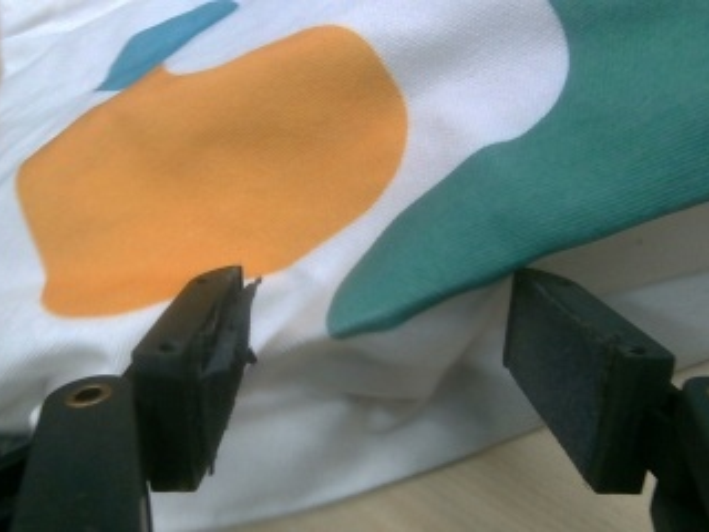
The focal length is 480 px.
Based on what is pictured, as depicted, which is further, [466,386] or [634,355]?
[466,386]

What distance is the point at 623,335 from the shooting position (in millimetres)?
77

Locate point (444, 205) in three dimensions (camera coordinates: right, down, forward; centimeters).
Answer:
(2.1, -1.4, 11.3)

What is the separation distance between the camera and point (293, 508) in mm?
159

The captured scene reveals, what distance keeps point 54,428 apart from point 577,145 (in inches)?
4.09

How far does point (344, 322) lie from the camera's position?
0.338 ft

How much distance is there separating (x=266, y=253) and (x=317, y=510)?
0.089m

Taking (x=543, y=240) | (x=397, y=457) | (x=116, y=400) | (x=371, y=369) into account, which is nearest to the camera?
(x=116, y=400)

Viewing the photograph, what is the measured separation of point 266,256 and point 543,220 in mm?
77

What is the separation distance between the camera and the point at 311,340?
0.367 feet

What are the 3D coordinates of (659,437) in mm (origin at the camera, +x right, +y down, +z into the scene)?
(45, 25, 72)

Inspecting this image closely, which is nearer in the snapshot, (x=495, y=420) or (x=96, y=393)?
(x=96, y=393)

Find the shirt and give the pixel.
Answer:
[196, 176]

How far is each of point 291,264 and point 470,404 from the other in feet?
0.242

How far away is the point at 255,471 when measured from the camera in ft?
0.486

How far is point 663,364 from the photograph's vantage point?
72 mm

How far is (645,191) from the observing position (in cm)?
11.1

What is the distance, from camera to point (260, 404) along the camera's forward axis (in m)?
0.137
